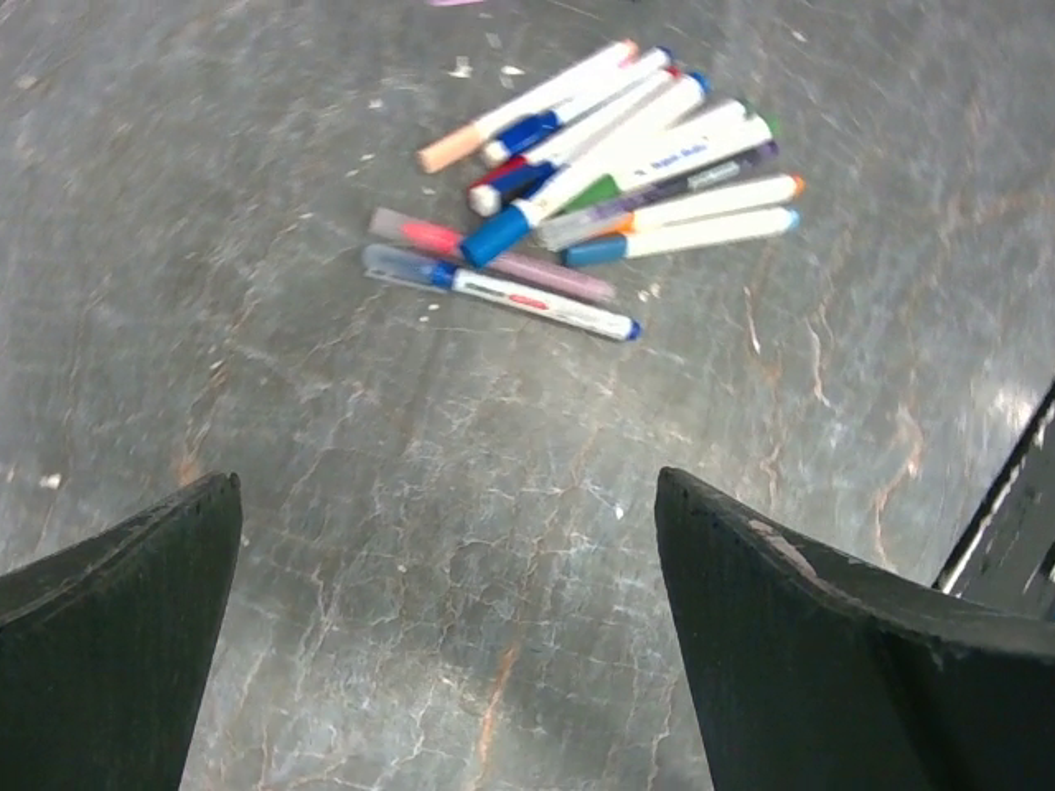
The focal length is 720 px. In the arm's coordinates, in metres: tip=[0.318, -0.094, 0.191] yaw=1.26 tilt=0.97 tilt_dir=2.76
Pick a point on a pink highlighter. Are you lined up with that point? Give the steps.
Pink highlighter: at (431, 238)
Going straight down, the gripper lands at: (408, 472)
Error right in the picture ≈ 0.010 m
Error up in the picture ≈ 0.107 m
Picture right, in the arm's axes = (cos(yaw), sin(yaw)) = (cos(1.26), sin(1.26)) = (0.306, 0.952)
Picture up, in the arm's axes = (-sin(yaw), cos(yaw)) = (-0.952, 0.306)
Move = error right · picture right + error up · picture up = 0.010 · (0.306, 0.952) + 0.107 · (-0.952, 0.306) = (-0.099, 0.042) m
Target = tip + move = (0.318, -0.094) + (-0.099, 0.042) = (0.219, -0.052) m
Length of the move = √((-0.099)² + 0.042²) = 0.108 m
Lined up (within 0.02 m)? 0.108 ≥ 0.02, so no
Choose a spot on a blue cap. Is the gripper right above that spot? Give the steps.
Blue cap: at (605, 248)
Going straight down, the gripper lands at: (408, 472)
Error right in the picture ≈ 0.093 m
Error up in the picture ≈ 0.106 m
Picture right, in the arm's axes = (cos(yaw), sin(yaw)) = (cos(1.26), sin(1.26)) = (0.306, 0.952)
Picture up, in the arm's axes = (-sin(yaw), cos(yaw)) = (-0.952, 0.306)
Move = error right · picture right + error up · picture up = 0.093 · (0.306, 0.952) + 0.106 · (-0.952, 0.306) = (-0.072, 0.121) m
Target = tip + move = (0.318, -0.094) + (-0.072, 0.121) = (0.246, 0.027) m
Length of the move = √((-0.072)² + 0.121²) = 0.141 m
Lined up (within 0.02 m)? 0.141 ≥ 0.02, so no
